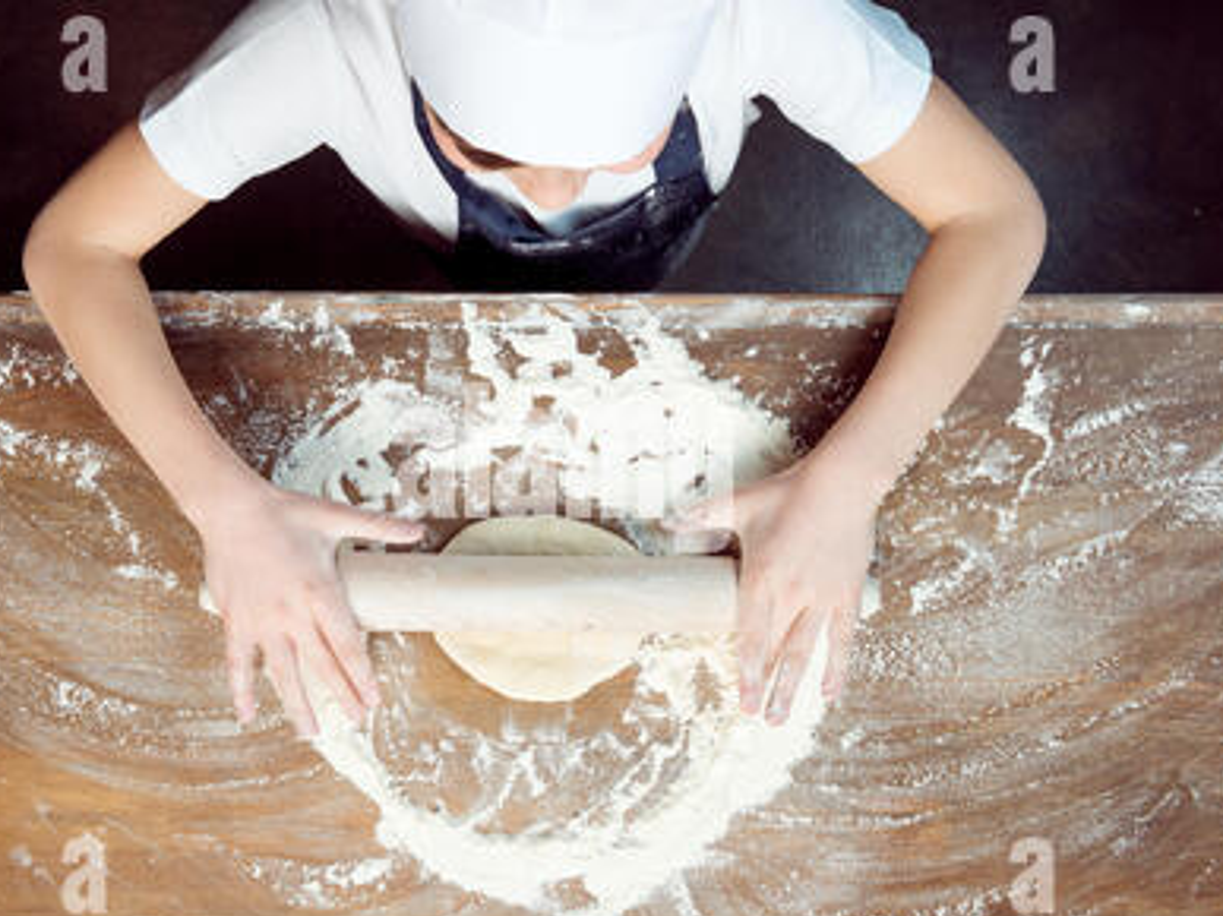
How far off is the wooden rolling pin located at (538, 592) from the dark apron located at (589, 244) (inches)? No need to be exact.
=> 10
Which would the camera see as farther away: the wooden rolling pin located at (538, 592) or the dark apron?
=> dark apron
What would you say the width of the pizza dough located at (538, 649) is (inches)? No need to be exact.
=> 5
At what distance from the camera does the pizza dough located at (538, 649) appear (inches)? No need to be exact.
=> 35
